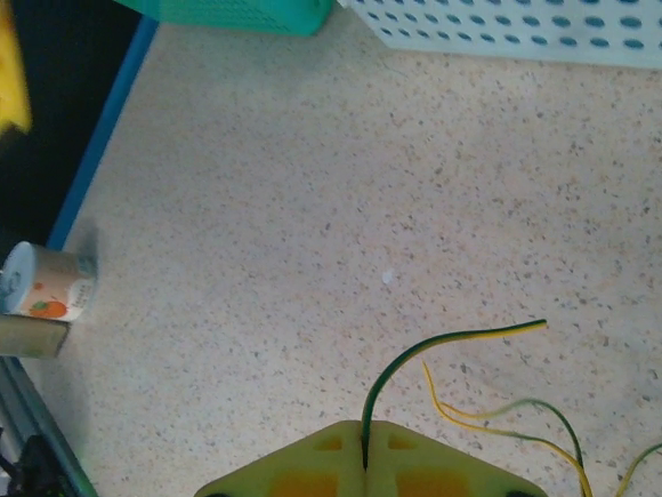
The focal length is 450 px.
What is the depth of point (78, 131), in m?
0.59
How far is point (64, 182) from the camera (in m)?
0.60
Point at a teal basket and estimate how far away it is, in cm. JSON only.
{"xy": [301, 17], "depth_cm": 34.1}
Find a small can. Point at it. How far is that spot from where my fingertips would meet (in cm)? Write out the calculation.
Where the fingertips would meet: at (366, 444), depth ≈ 9.3 cm
Small can: at (47, 285), depth ≈ 43.6 cm
Forward = object depth - fingertip depth = 43.6 - 9.3 = 34.3 cm
Right of the fingertips ≈ -31.0 cm
Down from the fingertips ≈ -2.8 cm
Straight-line distance = √(forward² + right² + down²) = √(34.3² + (-31.0)² + (-2.8)²) = 46.3 cm
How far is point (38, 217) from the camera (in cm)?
58.9
